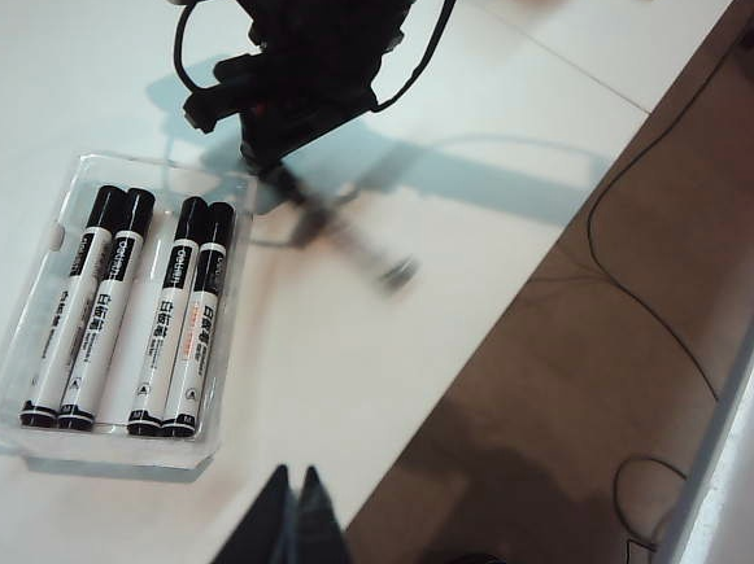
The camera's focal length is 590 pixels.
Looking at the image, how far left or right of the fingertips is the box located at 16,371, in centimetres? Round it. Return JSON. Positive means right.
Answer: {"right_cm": -15}
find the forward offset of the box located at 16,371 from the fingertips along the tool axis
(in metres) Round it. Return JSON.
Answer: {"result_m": 0.15}
